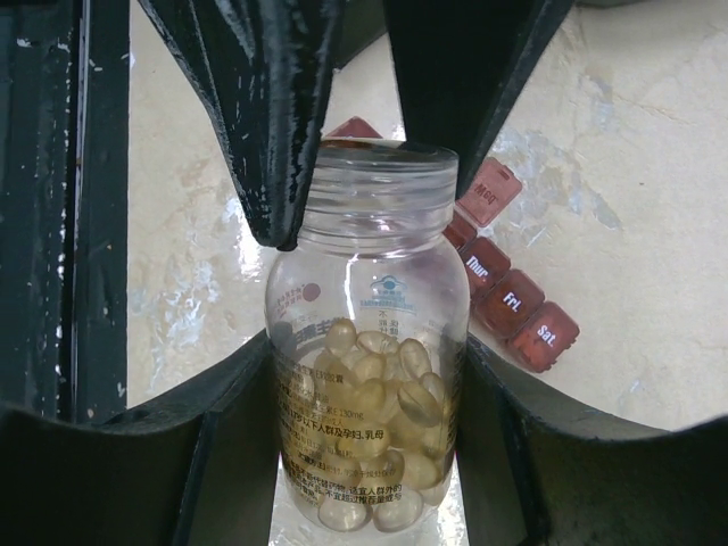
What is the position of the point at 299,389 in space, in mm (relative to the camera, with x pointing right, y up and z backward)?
(-17, -26, -106)

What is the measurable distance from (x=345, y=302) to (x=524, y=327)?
20.0cm

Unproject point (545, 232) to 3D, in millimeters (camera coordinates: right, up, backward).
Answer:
(118, 32, -305)

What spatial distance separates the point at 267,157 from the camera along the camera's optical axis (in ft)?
0.239

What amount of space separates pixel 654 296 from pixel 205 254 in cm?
30.3

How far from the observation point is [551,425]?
68mm

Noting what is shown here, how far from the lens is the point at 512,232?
305 mm

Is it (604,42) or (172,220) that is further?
(604,42)

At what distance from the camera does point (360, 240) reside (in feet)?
0.298

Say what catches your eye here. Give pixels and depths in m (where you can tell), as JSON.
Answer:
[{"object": "pills", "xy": [374, 387], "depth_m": 0.100}, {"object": "small clear bottle", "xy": [364, 284]}]

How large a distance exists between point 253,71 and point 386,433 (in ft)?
0.263

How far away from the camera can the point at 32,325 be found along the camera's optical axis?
0.939 ft

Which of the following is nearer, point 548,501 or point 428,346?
point 548,501

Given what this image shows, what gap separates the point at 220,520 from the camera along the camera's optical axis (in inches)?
3.05

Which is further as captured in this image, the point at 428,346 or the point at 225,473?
the point at 428,346

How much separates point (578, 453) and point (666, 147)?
0.344m

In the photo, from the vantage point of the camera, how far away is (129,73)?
0.329m

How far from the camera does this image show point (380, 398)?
0.101 metres
